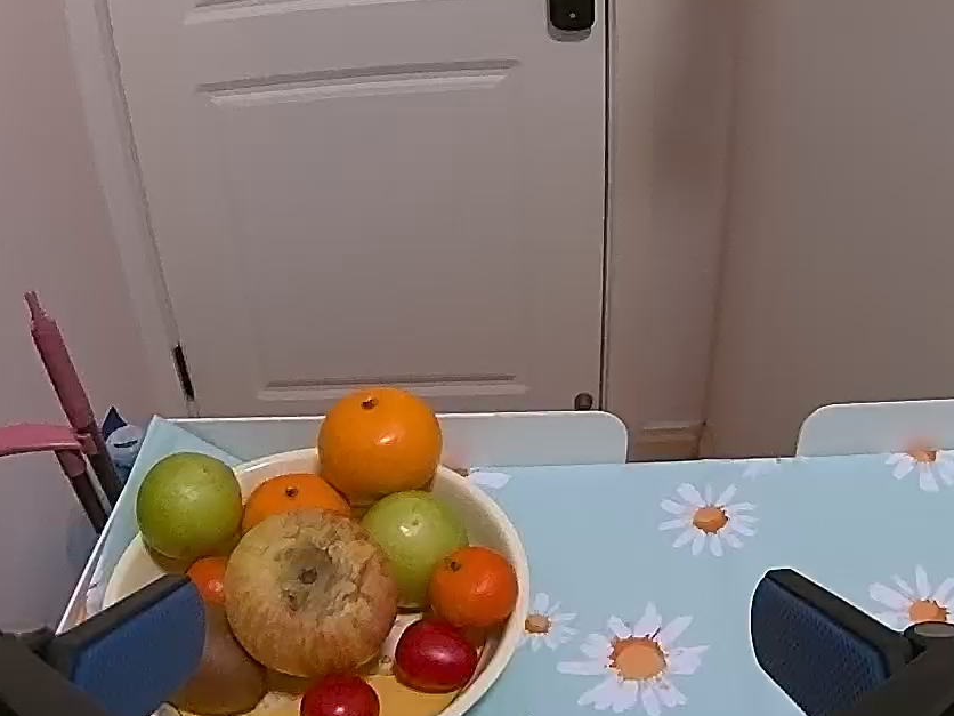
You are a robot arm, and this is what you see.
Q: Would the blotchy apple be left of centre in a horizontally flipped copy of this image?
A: no
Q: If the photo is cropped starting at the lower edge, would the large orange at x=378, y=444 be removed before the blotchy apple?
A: no
